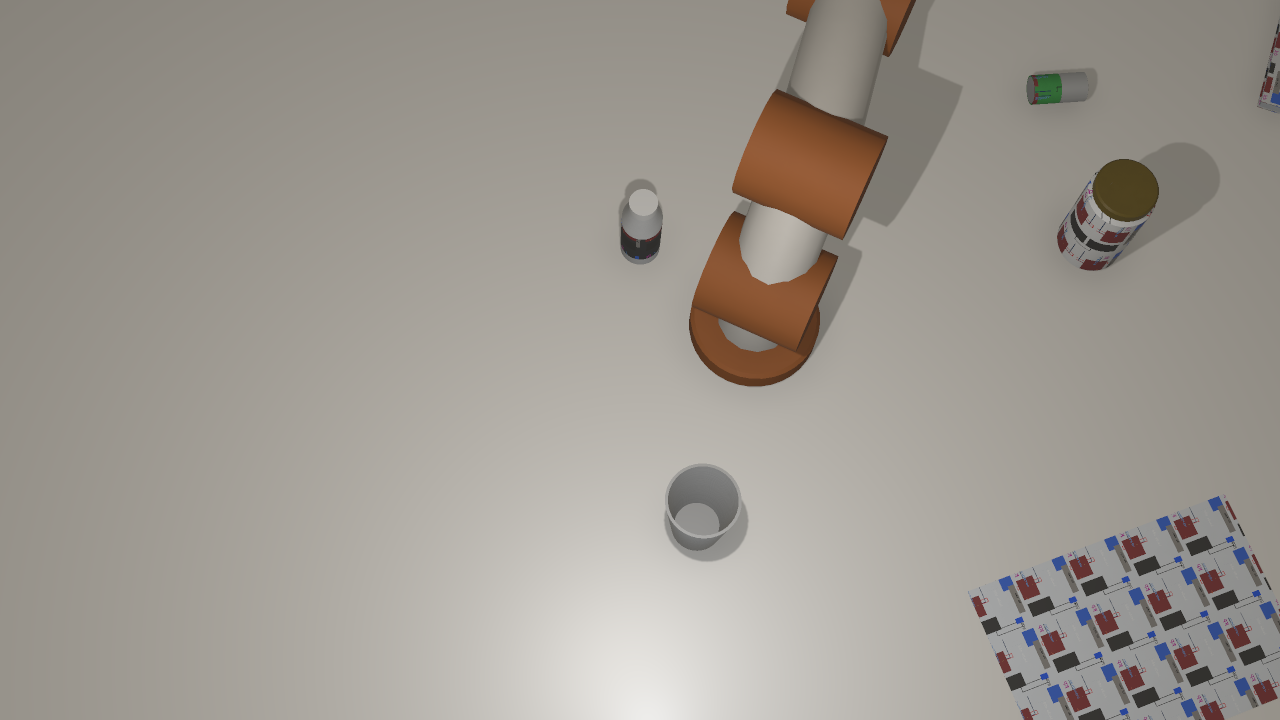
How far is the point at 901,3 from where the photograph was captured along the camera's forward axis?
5.598ft

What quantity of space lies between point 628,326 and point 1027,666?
54.3 cm

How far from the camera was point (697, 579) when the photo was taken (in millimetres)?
1780

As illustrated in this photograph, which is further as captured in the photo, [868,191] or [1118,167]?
[868,191]

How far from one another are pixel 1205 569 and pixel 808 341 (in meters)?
0.47

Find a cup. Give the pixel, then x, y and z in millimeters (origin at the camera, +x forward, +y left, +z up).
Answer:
[702, 505], at (1801, -65, -151)

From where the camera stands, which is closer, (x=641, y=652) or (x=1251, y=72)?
(x=641, y=652)

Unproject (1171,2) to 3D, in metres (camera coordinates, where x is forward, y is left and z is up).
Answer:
(2.013, -0.615, 0.414)

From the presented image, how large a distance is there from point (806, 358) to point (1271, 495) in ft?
1.67

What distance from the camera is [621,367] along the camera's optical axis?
6.071 feet

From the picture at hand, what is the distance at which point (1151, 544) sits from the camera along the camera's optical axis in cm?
180.6

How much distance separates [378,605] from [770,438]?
0.44m

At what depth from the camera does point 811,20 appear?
170.6cm

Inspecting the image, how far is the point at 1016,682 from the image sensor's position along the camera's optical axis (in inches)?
69.14

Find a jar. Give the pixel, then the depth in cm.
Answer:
(1108, 214), 177.2 cm

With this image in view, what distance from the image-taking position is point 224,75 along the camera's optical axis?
194.6 centimetres

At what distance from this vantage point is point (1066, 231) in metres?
1.87

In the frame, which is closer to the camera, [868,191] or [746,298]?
[746,298]

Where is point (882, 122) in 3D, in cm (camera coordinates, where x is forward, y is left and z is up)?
(195.2, -27.2, 26.7)
